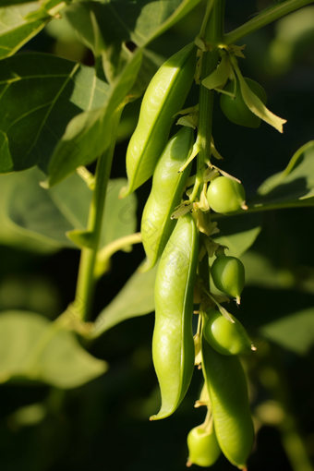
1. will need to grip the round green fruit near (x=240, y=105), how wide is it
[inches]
0.7 inches
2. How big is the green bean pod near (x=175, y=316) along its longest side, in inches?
around 3.0 inches
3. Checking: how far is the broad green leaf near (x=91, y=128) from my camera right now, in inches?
Looks like 8.0 inches.
